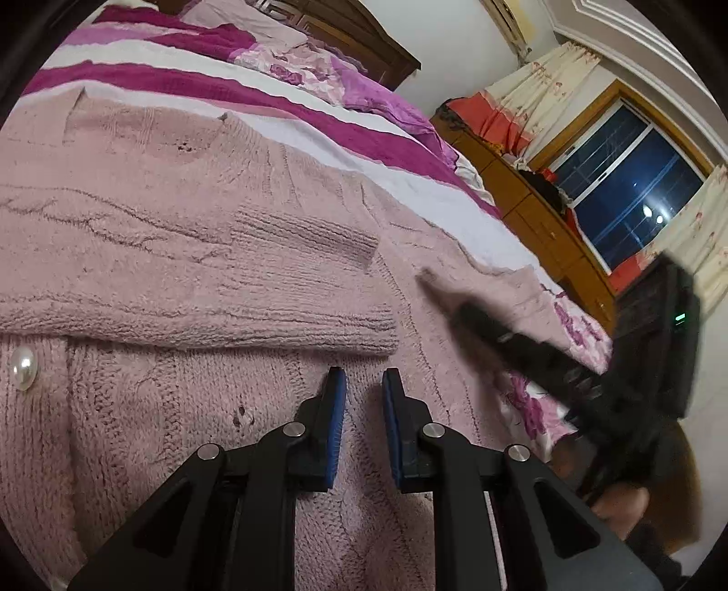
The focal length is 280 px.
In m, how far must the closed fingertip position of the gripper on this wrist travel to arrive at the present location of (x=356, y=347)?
0.018

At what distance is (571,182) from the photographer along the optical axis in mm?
1530

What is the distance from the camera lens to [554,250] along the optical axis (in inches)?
50.53

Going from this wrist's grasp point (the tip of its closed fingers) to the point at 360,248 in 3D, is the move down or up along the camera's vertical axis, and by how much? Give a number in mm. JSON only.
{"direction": "up", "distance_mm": 67}

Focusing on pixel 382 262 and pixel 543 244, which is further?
pixel 543 244

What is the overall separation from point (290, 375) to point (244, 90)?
0.388 m

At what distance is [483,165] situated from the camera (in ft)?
5.252

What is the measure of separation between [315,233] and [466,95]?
2.529 metres

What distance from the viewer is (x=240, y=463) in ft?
0.207

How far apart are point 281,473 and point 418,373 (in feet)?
0.312

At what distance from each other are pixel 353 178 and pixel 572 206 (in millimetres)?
2097

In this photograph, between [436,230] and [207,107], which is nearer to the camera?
[207,107]

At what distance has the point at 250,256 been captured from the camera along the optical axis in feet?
0.370

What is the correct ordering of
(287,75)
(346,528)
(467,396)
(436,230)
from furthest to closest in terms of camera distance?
1. (287,75)
2. (436,230)
3. (467,396)
4. (346,528)

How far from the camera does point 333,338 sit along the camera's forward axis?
115 millimetres

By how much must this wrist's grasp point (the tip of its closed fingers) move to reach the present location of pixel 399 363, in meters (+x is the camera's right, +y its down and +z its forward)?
(0.018, -0.005, 0.007)

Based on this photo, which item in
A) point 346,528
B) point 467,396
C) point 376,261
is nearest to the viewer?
point 346,528

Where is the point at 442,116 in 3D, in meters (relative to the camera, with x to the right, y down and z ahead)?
(0.630, -1.504, 1.811)

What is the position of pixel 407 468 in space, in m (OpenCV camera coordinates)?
(0.012, 0.045, 0.066)

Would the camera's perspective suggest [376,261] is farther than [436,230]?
No

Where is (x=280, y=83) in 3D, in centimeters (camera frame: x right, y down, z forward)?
(-15.5, -41.2, 38.5)

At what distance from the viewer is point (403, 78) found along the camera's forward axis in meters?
1.496

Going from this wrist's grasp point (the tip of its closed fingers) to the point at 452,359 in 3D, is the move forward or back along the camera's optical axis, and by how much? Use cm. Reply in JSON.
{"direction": "forward", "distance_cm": 2.9}

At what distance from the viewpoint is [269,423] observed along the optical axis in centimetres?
8.8

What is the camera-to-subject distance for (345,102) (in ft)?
1.658

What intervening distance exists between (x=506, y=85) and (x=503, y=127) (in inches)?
17.60

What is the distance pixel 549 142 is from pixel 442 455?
7.909ft
